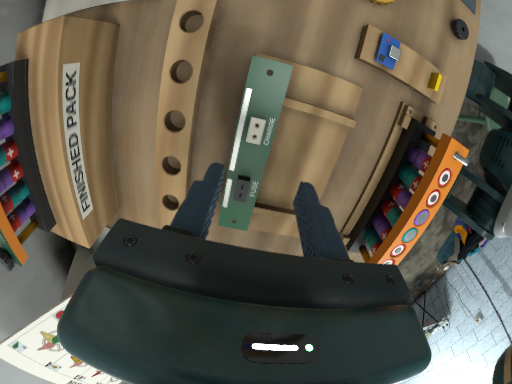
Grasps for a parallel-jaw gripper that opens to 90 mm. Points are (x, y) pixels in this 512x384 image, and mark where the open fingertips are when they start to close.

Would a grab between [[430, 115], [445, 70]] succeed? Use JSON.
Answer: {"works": false, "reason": "off_balance"}

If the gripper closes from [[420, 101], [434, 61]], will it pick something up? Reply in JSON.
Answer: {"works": true}

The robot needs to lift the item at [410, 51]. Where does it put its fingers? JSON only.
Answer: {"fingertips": [[398, 92], [412, 42]]}

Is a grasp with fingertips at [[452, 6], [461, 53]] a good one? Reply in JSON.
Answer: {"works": true}

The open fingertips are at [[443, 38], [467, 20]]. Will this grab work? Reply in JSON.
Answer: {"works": true}

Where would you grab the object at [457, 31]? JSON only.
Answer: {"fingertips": [[451, 10], [461, 48]]}

